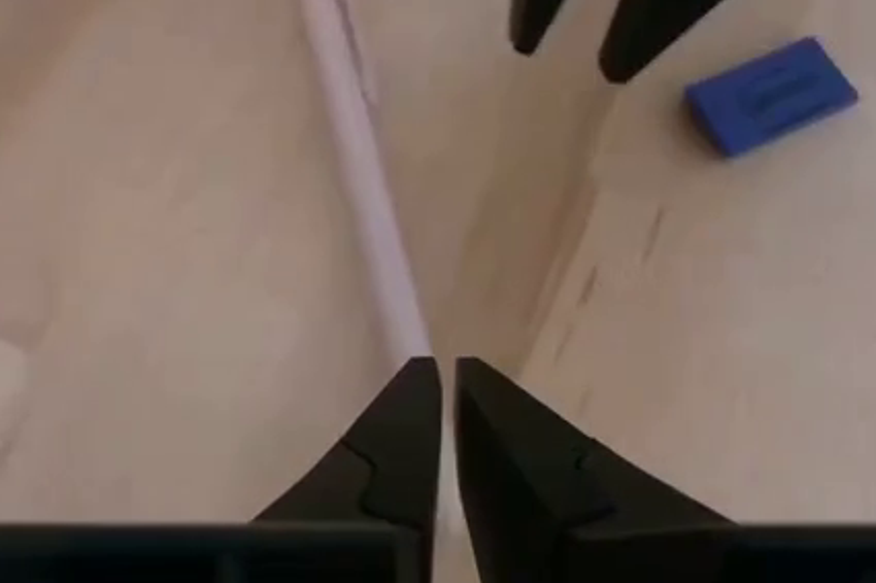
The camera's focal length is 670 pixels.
### Swinging the camera left or right: which one points it more at the blue eraser?
(A) left (B) right
B

### Which way must the camera pan, left or right, for the blue eraser to leave the frame without ever passing the middle?
(A) left (B) right
A

